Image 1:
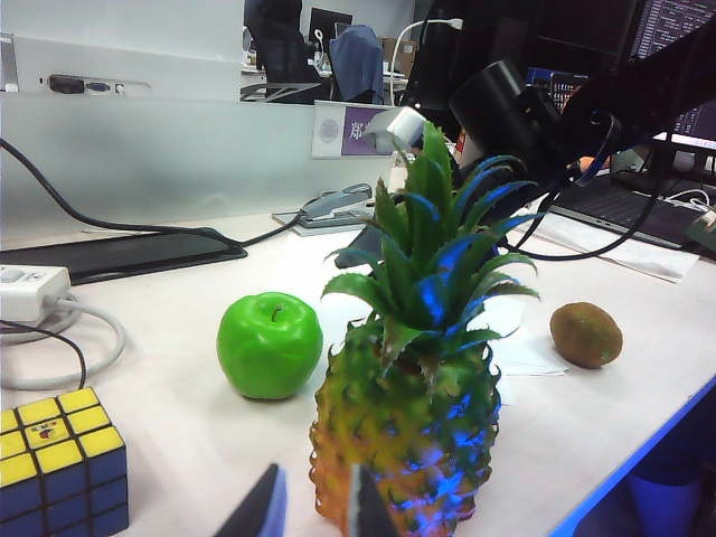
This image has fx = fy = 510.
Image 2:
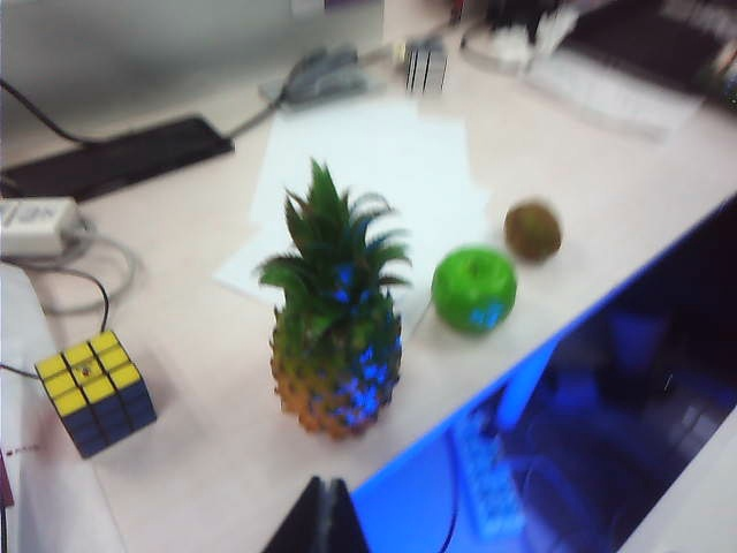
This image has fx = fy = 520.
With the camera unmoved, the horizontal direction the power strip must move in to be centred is right.
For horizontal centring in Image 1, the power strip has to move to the right.
